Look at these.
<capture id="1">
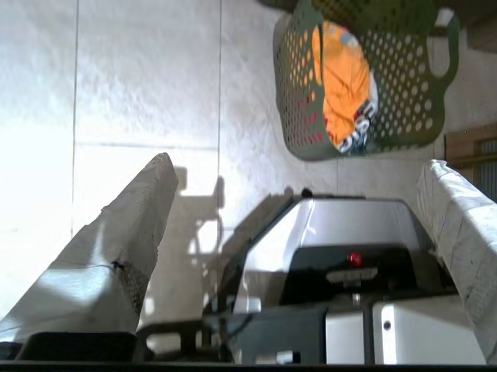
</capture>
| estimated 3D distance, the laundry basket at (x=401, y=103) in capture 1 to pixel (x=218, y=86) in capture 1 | 43.5 cm |
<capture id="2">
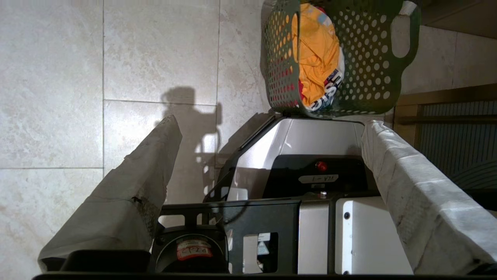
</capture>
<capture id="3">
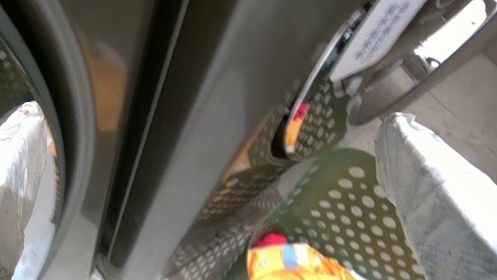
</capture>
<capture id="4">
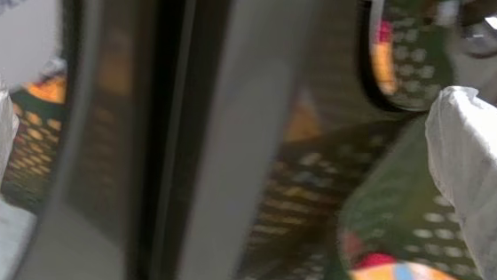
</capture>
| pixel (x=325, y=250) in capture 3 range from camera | 73.8 cm |
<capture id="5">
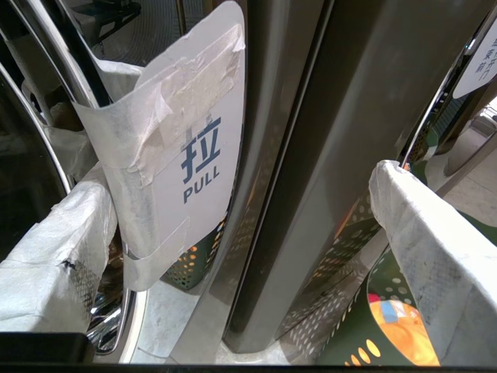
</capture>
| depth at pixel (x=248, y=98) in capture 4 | 35.5 cm |
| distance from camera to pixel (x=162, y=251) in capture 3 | 52.1 cm |
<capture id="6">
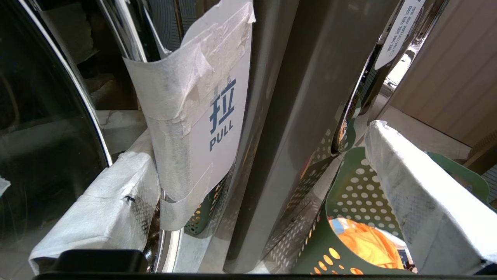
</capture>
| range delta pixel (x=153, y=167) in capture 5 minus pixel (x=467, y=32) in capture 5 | -12.4 cm |
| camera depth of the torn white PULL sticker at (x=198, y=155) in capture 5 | 11.4 cm |
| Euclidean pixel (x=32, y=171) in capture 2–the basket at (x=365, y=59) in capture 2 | 97.2 cm |
